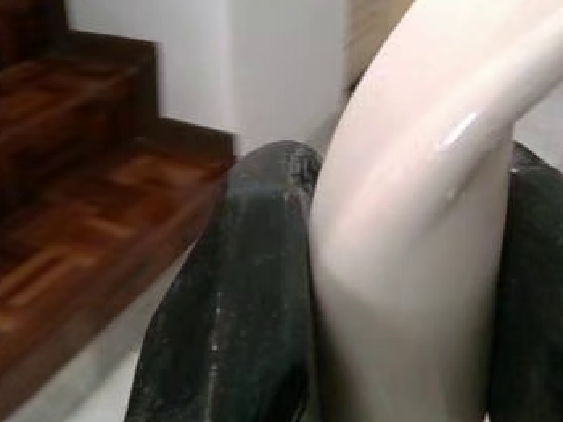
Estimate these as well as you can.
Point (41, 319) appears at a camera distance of 38 in.
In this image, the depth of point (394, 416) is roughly 3 in.
